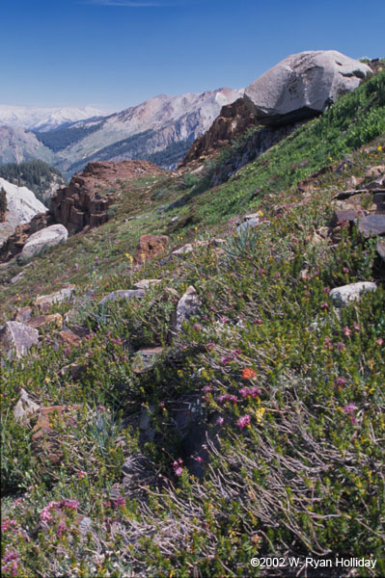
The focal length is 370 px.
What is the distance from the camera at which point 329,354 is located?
288 centimetres

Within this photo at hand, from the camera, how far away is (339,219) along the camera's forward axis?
4.83 meters

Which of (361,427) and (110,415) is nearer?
(361,427)

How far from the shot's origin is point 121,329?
501cm

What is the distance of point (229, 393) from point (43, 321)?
4410 mm

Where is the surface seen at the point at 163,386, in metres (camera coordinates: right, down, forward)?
(-0.31, 1.04, 3.94)

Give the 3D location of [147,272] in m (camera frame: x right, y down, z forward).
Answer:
(-0.89, -0.33, 7.29)

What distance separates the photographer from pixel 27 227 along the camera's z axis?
46188 mm

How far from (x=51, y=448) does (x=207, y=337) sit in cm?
174

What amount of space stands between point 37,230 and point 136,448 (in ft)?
148

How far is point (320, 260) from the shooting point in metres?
4.29

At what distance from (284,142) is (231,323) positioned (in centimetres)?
1546

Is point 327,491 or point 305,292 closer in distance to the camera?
point 327,491

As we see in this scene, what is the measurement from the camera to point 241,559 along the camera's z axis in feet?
6.75

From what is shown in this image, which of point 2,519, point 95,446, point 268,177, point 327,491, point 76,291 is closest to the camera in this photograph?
point 327,491

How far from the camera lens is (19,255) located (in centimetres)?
3588

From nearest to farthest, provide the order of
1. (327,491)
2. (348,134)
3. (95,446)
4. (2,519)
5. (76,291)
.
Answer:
(327,491) → (2,519) → (95,446) → (76,291) → (348,134)

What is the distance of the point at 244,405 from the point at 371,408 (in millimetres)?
931

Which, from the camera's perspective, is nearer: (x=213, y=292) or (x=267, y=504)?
(x=267, y=504)

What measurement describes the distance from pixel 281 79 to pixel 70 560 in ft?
67.7

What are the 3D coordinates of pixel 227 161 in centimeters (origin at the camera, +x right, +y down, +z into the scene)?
(218, -801, 2334)

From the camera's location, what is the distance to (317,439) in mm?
2494

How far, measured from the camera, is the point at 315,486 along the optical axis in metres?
2.23
